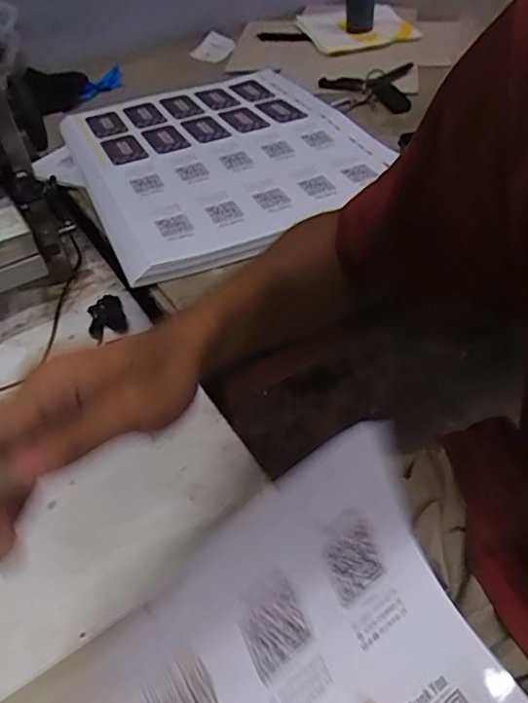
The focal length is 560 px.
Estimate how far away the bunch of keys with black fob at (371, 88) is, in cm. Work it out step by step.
Opposite edges: (318, 83), (413, 66)
Physical size ~ 14.2 cm
Size in the image = sqrt((413 - 318)**2 + (83 - 66)**2) = 97 px
Distance from the camera = focal length * physical size / size in the image = 560 * 14.2 / 97 = 82.0 cm
